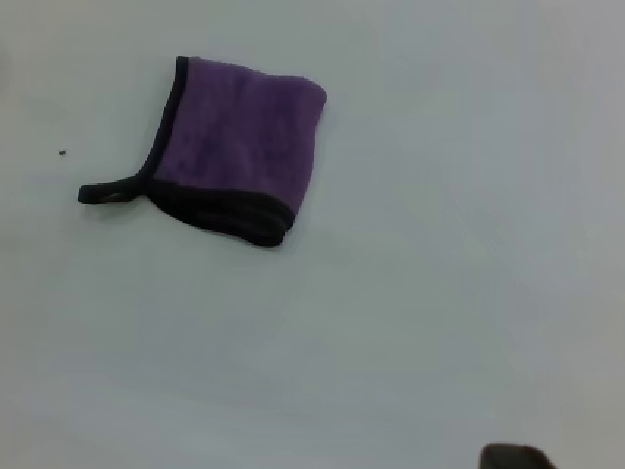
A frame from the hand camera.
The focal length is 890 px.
Question: Depth of the rag seen at <234, 145> from the viewer?
Answer: 575 mm or so.

Question: Tell me by how much the spot at <310, 31> is farther from the camera than the spot at <192, 261>.
Answer: Estimated 123 mm.

Question: The rag seen at <234, 145> is how far from the spot at <294, 251>?
Answer: I'd say 82 mm.

Question: The spot at <222, 399> vs the spot at <540, 81>: is the first one nearer the camera? (Y/N)
Answer: Y

Question: how far away is the spot at <474, 443> from the camera in this shot
Answer: That's 498 mm.

Question: Depth to the spot at <91, 101>, please.
Answer: Estimated at 597 mm.

Question: What's the range from the camera to the spot at <294, 251>?
Answer: About 551 mm from the camera.

Question: What is the distance between the spot at <192, 261> and the spot at <474, 443>, measured point to point?
Answer: Looks like 193 mm.

